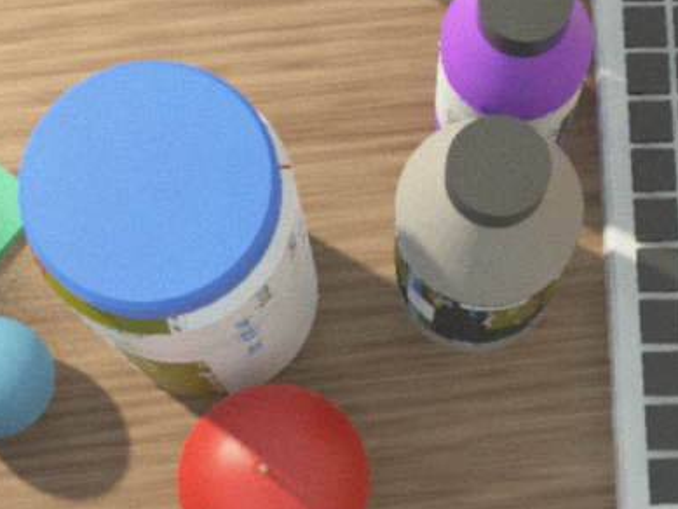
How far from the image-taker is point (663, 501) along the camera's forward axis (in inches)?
18.48

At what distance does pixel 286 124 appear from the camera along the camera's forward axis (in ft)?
1.733

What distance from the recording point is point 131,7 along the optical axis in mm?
543

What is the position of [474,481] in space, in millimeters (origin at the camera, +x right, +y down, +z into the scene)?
(49, 82, 491)

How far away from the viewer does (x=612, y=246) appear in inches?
19.57

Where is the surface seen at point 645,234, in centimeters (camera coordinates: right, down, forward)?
(11.1, -0.7, 49.4)

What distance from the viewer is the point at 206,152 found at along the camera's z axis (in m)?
0.377

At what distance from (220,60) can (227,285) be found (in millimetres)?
185

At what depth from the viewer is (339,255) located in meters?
0.514

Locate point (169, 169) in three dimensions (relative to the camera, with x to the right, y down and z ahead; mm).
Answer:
(-46, -23, 376)

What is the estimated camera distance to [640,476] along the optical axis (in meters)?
0.475

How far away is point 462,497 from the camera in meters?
0.489

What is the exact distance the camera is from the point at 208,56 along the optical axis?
53.7cm
